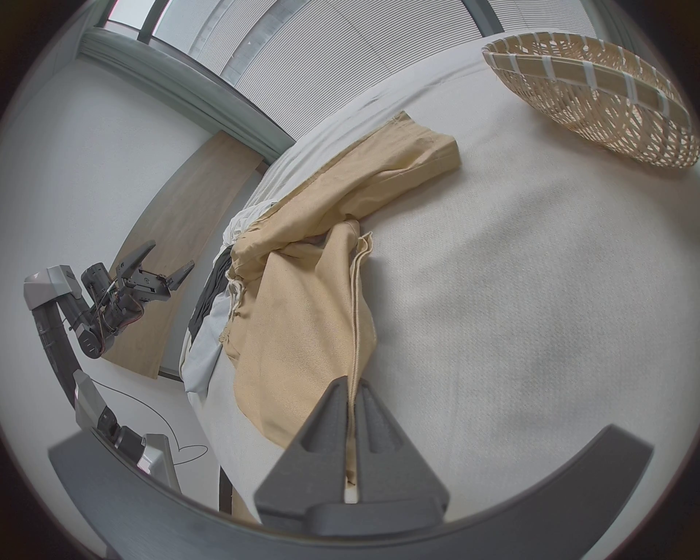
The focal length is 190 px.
Input: Out of pixel column 429, row 358 and pixel column 210, row 294, which one is the farther away? Format: JSON
Output: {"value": "pixel column 210, row 294"}
Input: Out of pixel column 386, row 127 and pixel column 336, row 251, which one is the farther away? Format: JSON
Output: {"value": "pixel column 386, row 127"}
Input: Out of pixel column 504, row 251 and pixel column 395, row 304, which one is the farther away? Format: JSON
Output: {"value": "pixel column 395, row 304"}
Input: distance from pixel column 504, row 251 to pixel column 336, row 251 (cm)? Format: JSON
Output: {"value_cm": 12.1}
Input: If you stretched a string from pixel column 386, row 127 straight to pixel column 429, row 358, how long would it be (cm)? Format: JSON
Output: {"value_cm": 35.9}
Input: Can you tell if pixel column 478, row 390 is more than 5 centimeters away from the camera? Format: JSON
Output: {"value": true}
Input: Please determine how far apart pixel column 478, row 390 and pixel column 210, row 294 are. (Unit: cm) Format: JSON
Output: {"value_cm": 59.8}
